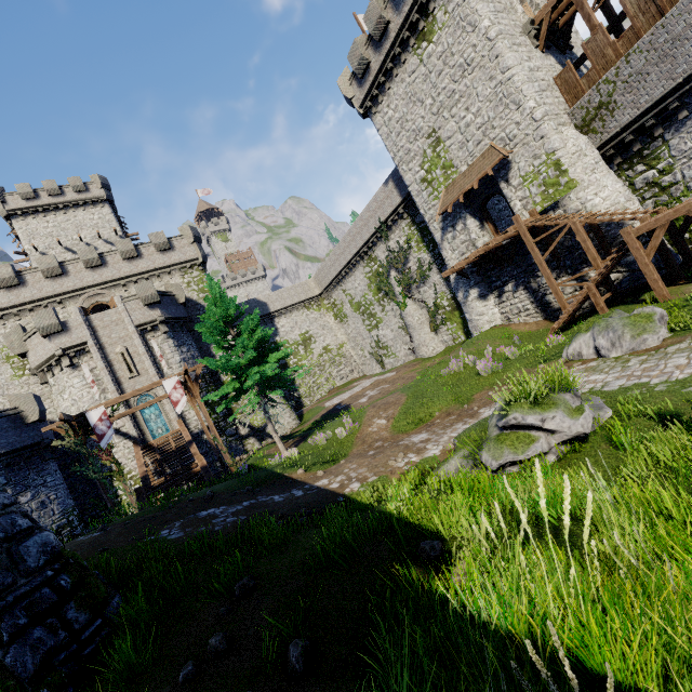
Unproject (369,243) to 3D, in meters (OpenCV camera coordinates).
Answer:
(2.45, -10.78, 36.50)

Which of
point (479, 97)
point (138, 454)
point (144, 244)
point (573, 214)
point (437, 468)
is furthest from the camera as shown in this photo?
point (144, 244)

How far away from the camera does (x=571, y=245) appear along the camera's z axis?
1881 cm

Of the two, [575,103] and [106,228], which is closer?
[575,103]

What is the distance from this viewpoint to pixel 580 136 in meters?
17.6

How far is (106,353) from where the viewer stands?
27.2 meters

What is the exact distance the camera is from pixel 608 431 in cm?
736

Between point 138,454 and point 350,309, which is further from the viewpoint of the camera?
point 350,309

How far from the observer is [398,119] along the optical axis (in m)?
24.7

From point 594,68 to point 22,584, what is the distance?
2731cm

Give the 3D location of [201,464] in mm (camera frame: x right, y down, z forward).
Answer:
(-7542, 6186, 18078)

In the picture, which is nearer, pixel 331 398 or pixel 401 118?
pixel 401 118

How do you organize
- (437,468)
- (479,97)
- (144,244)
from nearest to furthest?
(437,468), (479,97), (144,244)

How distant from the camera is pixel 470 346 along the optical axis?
21.9 metres

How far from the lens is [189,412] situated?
28609mm

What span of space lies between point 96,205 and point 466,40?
44594mm

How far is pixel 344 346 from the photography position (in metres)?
49.2

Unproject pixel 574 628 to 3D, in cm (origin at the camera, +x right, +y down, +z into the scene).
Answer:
(168, 208, 254)

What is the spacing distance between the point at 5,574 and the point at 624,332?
15803 mm

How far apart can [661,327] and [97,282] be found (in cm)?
3814

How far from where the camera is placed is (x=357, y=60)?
2433 cm

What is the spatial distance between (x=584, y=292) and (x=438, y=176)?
12963mm

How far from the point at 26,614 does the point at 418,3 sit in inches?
1159
